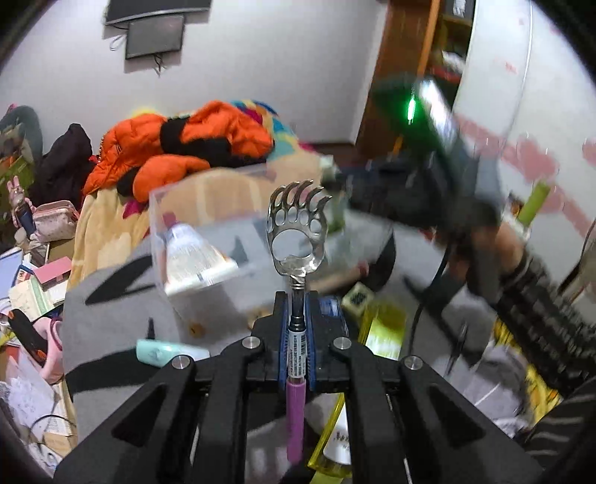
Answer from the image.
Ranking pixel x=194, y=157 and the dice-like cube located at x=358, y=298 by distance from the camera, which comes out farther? pixel x=194, y=157
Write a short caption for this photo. A gripper holds a metal claw-shaped back scratcher with a purple handle in a cluttered room.
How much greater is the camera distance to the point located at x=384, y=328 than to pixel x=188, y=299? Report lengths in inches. 1.0 inches
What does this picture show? It shows a cluttered room seen from above a black gripper that is holding a back scratcher, while a person on the right holds a dark device with a glowing green light.
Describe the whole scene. A black gripper holds a claw-shaped metal tool with a purple handle above a messy surface covered in grey and black fabric, with a clear plastic bin and other small items on it. Behind it are an orange and black garment and colourful bedding, and on the left is a pile of papers, bags and other belongings. On the right, someone's arm in a dark patterned sleeve holds a blurry dark device with a green light, in front of a white surface with pink hearts.
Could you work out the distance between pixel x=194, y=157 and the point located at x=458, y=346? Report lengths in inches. 25.4 inches
